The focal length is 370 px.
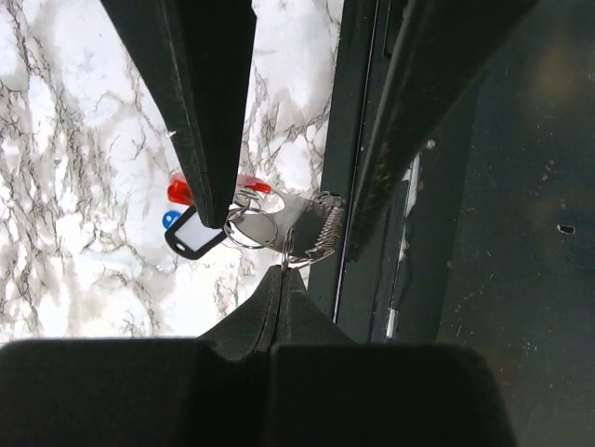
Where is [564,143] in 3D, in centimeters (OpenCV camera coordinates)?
(30.1, -9.5, 40.9)

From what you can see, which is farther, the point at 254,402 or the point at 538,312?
the point at 538,312

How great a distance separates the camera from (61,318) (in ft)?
1.305

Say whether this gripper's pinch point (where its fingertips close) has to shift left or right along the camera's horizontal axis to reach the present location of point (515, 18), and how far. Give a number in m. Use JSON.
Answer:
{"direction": "right", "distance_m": 0.040}

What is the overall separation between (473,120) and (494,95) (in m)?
0.035

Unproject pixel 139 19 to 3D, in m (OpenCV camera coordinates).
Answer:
(-0.030, -0.039, 0.067)

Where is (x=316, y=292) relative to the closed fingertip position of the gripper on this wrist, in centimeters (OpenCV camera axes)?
(2.5, 5.6, 26.9)

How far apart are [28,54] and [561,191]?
23.10 inches

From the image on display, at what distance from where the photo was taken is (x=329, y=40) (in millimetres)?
373

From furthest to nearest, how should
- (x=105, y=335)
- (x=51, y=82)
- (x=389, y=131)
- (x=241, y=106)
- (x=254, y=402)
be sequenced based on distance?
(x=105, y=335), (x=51, y=82), (x=241, y=106), (x=389, y=131), (x=254, y=402)

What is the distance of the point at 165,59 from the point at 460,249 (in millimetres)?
411

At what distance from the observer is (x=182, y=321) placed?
1.343 feet

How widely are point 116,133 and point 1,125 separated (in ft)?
0.367

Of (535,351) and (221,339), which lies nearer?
(221,339)

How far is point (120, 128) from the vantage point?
37.1 centimetres

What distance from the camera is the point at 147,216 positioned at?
1.271 feet

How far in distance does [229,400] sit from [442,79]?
0.063 m

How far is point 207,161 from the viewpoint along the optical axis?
0.094 m

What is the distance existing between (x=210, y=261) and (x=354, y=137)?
0.680 ft

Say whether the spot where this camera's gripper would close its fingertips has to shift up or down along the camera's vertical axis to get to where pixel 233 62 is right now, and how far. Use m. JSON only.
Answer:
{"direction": "up", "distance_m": 0.062}

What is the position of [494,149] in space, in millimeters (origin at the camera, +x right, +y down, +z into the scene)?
(217, -88, 404)

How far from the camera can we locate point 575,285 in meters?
0.440

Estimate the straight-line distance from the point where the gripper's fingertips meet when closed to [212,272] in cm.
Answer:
27.1

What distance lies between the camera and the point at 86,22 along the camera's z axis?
352 mm

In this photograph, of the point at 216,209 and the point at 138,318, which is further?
the point at 138,318

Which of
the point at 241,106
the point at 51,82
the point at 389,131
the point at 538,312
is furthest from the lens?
the point at 538,312

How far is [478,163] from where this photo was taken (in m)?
0.405
